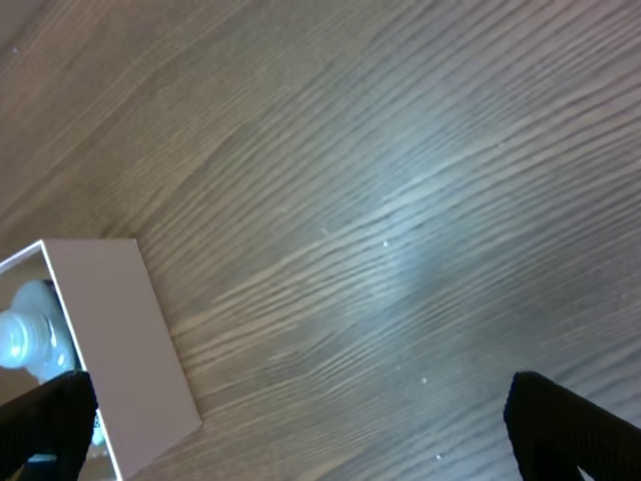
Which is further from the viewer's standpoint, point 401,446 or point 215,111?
point 215,111

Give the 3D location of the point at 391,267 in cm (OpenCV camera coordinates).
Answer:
(5.5, 2.1, 33.9)

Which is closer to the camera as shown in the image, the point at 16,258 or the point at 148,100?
the point at 16,258

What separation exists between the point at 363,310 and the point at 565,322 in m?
0.139

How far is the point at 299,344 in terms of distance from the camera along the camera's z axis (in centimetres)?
36.2

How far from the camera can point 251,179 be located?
0.375 m

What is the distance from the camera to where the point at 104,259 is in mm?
361

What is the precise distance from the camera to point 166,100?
40.2cm

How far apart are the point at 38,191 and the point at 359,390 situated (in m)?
0.395

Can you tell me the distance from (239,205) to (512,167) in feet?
0.713

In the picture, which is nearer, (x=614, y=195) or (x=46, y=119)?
(x=614, y=195)

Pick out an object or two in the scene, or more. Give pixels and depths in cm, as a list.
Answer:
- container (131,336): 35.3 cm

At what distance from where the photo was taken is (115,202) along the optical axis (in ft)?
1.376

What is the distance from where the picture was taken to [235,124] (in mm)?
379

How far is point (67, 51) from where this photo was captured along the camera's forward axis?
17.30 inches

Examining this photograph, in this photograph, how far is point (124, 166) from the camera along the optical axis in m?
0.416

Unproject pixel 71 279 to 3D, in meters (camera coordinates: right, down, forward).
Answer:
(-0.191, 0.030, 0.319)

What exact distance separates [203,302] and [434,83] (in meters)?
0.266
